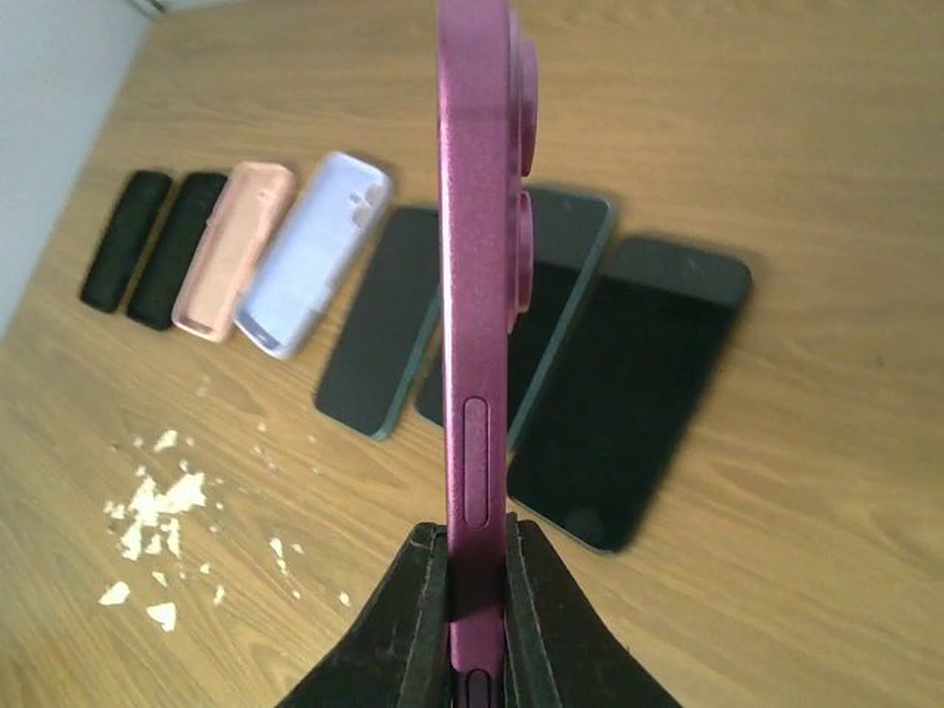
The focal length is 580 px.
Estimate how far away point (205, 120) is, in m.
0.578
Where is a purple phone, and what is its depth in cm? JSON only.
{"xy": [487, 59], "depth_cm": 6.2}
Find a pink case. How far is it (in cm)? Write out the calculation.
Location: (254, 202)
Edge pixels: (192, 332), (271, 164)
Apparent span = sqrt((271 - 192)^2 + (332 - 164)^2) = 186 px
Real span: about 15.3 cm
Depth = focal length * real span / apparent span = 580 * 15.3 / 186 = 47.7 cm
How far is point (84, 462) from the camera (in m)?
0.515
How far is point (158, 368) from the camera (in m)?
0.494
